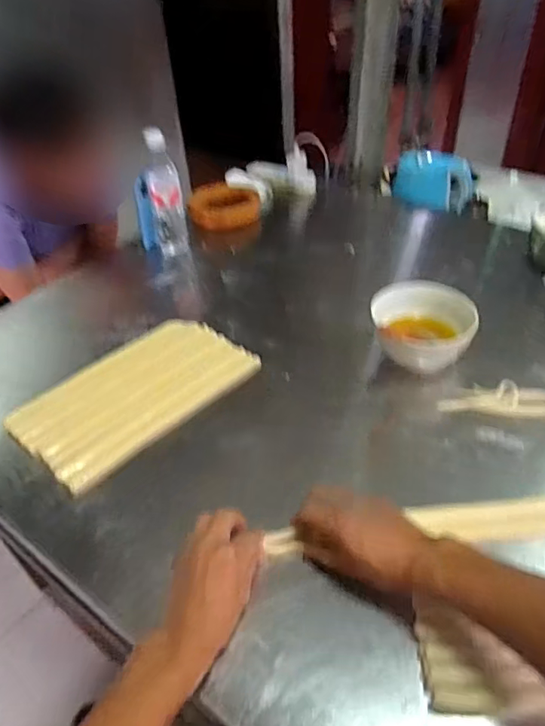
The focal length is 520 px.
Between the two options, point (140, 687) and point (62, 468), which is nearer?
point (140, 687)

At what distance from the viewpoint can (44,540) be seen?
0.611 metres

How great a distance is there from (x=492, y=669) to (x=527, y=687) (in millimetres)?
29

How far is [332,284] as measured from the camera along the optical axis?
1032 mm

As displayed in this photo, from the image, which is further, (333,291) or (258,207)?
(258,207)

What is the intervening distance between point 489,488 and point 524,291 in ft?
1.937

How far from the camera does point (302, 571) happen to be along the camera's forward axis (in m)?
0.556

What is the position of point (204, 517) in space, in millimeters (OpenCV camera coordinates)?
(-69, 157, 526)

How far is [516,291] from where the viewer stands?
110.1 centimetres

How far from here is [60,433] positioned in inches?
28.40

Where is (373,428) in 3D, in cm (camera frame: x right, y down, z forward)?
(13.7, 8.9, 70.3)

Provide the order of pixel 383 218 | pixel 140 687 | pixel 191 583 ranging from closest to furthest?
pixel 140 687 → pixel 191 583 → pixel 383 218

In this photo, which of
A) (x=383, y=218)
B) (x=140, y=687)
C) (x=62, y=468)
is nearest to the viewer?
(x=140, y=687)

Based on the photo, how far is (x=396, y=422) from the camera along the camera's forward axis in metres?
0.713

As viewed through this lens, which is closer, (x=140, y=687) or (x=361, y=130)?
(x=140, y=687)

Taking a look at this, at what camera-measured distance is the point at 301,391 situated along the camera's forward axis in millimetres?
775

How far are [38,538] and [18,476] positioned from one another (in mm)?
100

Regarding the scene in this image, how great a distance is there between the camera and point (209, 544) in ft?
1.631

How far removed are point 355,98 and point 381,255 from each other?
40.5 centimetres

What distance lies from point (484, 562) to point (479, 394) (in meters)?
0.357

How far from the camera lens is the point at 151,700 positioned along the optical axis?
1.309 feet

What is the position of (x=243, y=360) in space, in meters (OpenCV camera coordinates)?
(-0.046, -0.004, 0.817)

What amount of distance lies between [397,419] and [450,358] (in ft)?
0.429
